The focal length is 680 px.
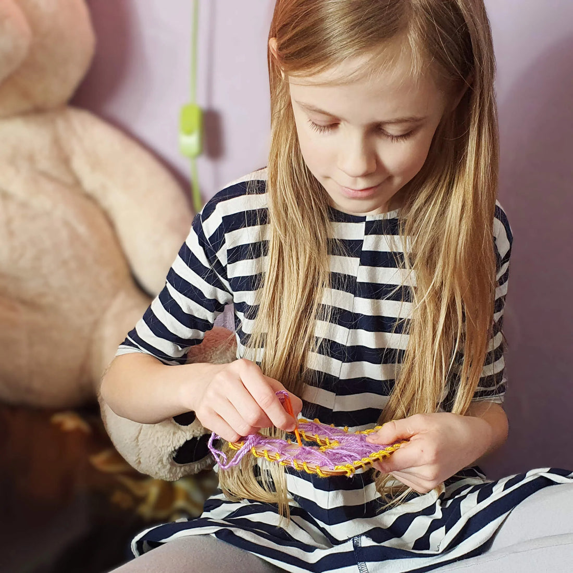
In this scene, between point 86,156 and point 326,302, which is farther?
point 86,156

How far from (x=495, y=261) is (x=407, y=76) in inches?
9.4

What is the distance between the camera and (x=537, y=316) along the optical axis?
0.93 metres

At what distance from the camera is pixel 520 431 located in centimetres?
98

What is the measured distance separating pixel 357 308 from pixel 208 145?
39 cm

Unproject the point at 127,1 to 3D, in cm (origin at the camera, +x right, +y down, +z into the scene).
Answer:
(-21, -37, 89)

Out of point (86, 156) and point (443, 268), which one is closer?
point (443, 268)

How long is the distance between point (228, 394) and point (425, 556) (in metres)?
0.23

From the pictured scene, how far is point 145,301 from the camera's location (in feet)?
3.05

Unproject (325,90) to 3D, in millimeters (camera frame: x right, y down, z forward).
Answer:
(30, -154, 536)

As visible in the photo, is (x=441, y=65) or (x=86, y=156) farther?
(x=86, y=156)

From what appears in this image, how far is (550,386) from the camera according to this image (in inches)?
37.3

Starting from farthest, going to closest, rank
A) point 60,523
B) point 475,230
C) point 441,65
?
1. point 60,523
2. point 475,230
3. point 441,65

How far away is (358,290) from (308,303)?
5cm

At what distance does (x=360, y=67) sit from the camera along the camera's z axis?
1.70ft

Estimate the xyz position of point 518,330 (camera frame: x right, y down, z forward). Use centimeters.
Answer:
(32, 6, 95)

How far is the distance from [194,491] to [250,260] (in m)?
0.35

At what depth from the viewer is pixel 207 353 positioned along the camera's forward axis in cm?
75

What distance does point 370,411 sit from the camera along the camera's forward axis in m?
0.70

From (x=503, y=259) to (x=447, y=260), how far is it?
0.09 metres

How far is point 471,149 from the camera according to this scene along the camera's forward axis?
2.07 feet

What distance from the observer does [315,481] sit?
668mm

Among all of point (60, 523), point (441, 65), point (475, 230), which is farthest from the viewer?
point (60, 523)
